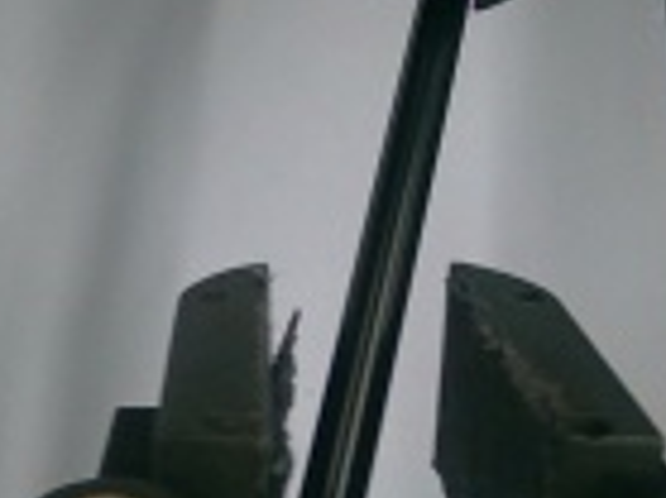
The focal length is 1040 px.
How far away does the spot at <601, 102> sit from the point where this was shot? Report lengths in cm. 23.9 centimetres
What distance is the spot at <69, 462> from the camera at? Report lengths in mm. 186 millimetres
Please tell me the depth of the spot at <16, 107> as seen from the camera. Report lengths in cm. 21.3 centimetres
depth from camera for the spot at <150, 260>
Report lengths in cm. 20.5 centimetres
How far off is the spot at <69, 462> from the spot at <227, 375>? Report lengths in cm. 11.2 centimetres
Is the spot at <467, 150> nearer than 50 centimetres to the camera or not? Yes
